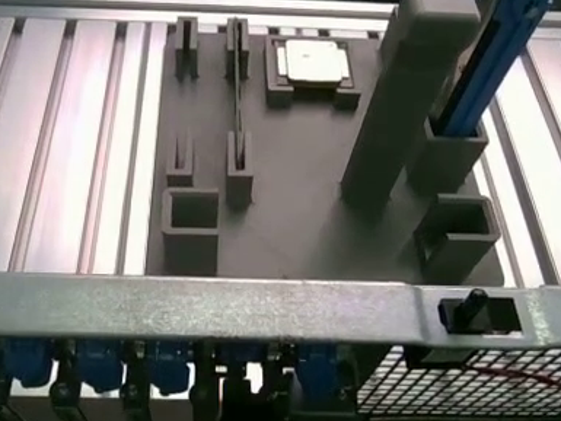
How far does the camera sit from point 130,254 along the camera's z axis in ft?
1.088

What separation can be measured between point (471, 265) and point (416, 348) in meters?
0.196

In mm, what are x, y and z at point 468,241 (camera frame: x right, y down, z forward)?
(99, 17, 314)

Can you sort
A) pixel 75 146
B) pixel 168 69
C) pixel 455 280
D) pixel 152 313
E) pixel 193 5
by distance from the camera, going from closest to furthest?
pixel 152 313 < pixel 455 280 < pixel 75 146 < pixel 168 69 < pixel 193 5

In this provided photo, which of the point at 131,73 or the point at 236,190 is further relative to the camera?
the point at 131,73

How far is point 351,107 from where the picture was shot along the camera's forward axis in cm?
41.4

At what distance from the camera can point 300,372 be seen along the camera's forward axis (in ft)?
0.526

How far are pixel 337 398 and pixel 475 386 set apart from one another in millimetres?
72

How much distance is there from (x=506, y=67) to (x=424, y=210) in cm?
9.6

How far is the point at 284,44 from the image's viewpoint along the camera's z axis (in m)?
0.426

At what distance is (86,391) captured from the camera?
16.4 centimetres

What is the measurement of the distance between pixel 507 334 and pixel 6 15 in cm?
44.4

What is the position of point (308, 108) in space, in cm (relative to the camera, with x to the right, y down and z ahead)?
(1.8, -7.1, 41.2)

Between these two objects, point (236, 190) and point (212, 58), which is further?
point (212, 58)

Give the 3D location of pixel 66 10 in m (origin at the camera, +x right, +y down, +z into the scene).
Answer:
(-0.171, -0.159, 0.452)

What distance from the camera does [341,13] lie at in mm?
488

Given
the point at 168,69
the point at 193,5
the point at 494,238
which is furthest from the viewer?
the point at 193,5

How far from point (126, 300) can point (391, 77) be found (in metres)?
0.199

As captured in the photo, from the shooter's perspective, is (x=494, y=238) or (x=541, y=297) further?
(x=494, y=238)

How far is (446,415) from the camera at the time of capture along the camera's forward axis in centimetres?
24.0

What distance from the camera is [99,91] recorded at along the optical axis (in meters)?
0.406

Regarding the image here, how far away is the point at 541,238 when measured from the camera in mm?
379
